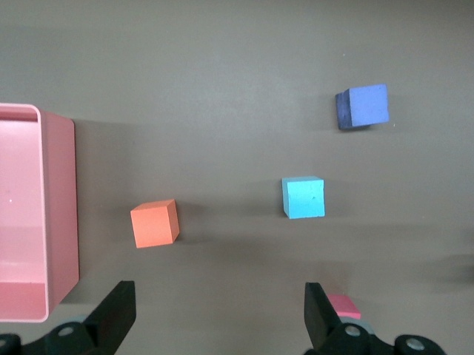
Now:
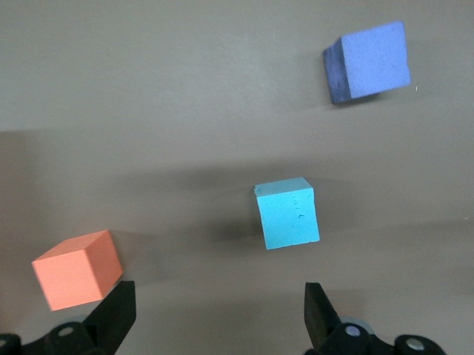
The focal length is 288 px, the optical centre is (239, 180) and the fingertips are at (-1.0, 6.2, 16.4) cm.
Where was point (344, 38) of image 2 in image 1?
[351, 89]
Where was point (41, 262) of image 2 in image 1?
[136, 212]
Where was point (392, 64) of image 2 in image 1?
[378, 108]
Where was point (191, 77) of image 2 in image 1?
[248, 101]
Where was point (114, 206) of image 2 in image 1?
[181, 182]
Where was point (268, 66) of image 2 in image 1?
[299, 100]
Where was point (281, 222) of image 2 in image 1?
[300, 201]
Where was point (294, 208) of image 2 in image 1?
[310, 192]
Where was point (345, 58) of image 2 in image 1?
[350, 101]
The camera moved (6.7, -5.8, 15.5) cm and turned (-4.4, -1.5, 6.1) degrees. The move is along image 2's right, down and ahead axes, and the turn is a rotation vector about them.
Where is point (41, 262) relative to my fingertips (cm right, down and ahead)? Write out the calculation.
In image 1: (136, 212)
Lens distortion: small
With the camera's turn undone = (136, 212) rotated by (4.4, 1.5, -6.1) degrees = (148, 200)
Shift in x = 148 - 41 = 107 px
Pixels from centre = 148 - 239 = -91 px
Depth = (focal length * move right - pixels from centre * move ahead) / shift = (288 * 6.7 - (-91) * 15.5) / 107 = (1929.6 - (-1410.5)) / 107 = 3340.1 / 107 = 31.2 cm
Right of the camera ≈ -21.7 cm
Down from the camera ≈ 9.0 cm
From the fingertips = (right, down, depth) - fingertips = (-21.7, 9.0, 31.2) - (-1.0, 6.2, 16.4) = (-20.7, 2.8, 14.8) cm
Is that point where the fingertips would close? no
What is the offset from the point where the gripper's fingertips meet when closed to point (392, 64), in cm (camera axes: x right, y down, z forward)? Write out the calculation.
In image 1: (378, 108)
Lens distortion: small, but the parallax is too slight for a reliable depth
Depth by eye ≈ 27.0 cm
Right of the camera ≈ 14.6 cm
Down from the camera ≈ -11.0 cm
From the fingertips = (right, down, depth) - fingertips = (14.6, -11.0, 27.0) - (-1.0, 6.2, 16.4) = (15.6, -17.2, 10.6) cm
Is that point where the fingertips would close? no
